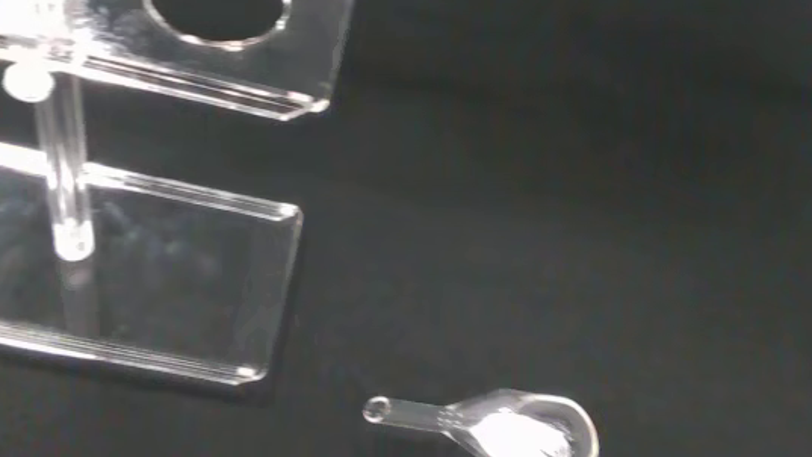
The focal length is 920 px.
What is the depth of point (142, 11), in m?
0.51
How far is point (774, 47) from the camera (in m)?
0.65
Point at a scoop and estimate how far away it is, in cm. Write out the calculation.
Location: (519, 433)
Opposite edges: (363, 408), (599, 444)
Size in pixels = sqrt((599 - 363)^2 + (444 - 408)^2) = 239 px
Actual size ≈ 10.9 cm
Distance = focal length * actual size / size in pixels = 920 * 10.9 / 239 = 42.0 cm
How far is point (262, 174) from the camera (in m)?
0.49
